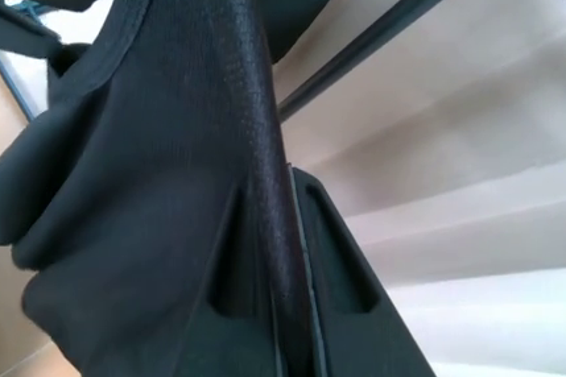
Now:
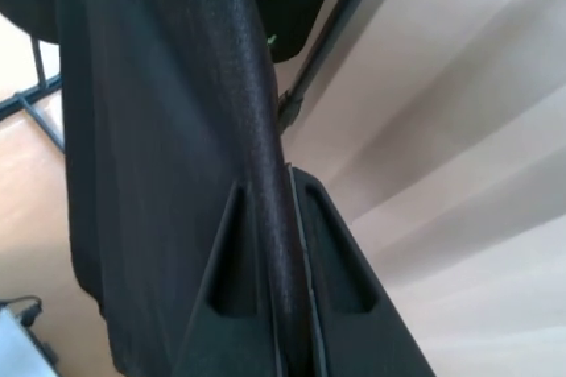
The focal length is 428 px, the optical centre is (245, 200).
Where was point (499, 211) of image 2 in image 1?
[424, 257]
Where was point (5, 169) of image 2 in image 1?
out of view
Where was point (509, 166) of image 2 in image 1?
[443, 223]
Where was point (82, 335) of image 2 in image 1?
[2, 287]
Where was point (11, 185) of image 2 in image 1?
out of view
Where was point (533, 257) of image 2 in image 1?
[442, 303]
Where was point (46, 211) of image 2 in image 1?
out of view
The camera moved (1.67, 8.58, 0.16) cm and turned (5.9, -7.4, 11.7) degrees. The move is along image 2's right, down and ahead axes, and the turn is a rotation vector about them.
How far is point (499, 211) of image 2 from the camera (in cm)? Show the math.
Match in image 1: (424, 257)
Lens distortion: small
With the camera's turn undone = (424, 257) rotated by (-5.9, 7.4, -11.7) degrees = (510, 261)
Disparity in y = 261 - 211 = 50 px
Pixels from centre = 261 - 200 = 61 px
Depth = (focal length * move down - pixels from centre * move ahead) / disparity = (428 * 8.58 - 61 * 0.16) / 50 = (3672.24 - 9.76) / 50 = 3662.48 / 50 = 73.2 cm
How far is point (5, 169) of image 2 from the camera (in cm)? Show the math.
Match in image 1: out of view, so can't triangulate
Estimated depth ≈ 119.0 cm
